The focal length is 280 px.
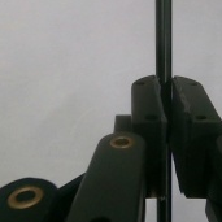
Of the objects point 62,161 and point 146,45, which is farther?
point 146,45

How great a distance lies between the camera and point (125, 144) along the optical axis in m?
0.081

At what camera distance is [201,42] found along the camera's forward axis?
0.811ft

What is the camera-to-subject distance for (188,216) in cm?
16.7

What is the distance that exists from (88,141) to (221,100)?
0.109m

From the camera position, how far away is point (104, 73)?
219 mm

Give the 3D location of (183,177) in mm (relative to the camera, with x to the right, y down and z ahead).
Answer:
(23, 21, 87)

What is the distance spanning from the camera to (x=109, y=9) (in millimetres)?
256

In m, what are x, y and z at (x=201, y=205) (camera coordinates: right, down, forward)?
(0.058, 0.061, 0.171)

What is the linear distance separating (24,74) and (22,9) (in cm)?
6.7

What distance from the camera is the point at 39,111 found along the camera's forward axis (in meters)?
0.198

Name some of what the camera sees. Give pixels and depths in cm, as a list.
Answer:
- rod [162, 30]: 10.0 cm

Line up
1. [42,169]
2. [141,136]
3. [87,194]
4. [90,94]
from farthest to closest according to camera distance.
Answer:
[90,94] → [42,169] → [141,136] → [87,194]

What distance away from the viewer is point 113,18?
0.823 ft

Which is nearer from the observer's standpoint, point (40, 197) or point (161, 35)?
point (40, 197)

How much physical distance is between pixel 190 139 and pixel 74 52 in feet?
0.533

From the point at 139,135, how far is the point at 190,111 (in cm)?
1.8

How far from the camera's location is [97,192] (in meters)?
0.061
